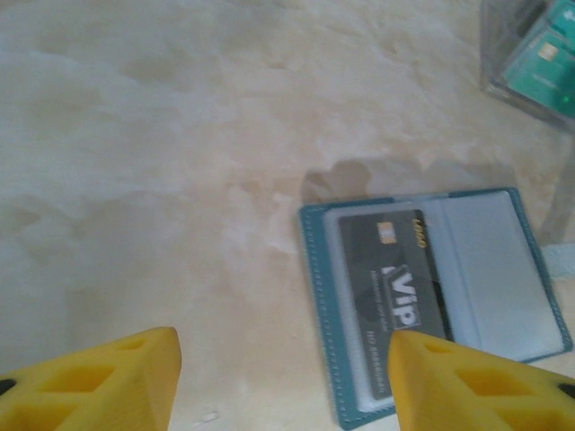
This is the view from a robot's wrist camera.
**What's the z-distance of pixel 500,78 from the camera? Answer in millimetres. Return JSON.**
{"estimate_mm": 253}

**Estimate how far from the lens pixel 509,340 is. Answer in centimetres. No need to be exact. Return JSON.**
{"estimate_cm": 19}

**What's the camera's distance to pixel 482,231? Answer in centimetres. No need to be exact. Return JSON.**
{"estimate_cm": 21}

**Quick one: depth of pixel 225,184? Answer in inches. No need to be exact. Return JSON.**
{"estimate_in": 7}

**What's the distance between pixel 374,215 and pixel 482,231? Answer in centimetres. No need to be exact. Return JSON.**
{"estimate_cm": 8}

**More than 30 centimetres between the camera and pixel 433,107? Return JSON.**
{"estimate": false}

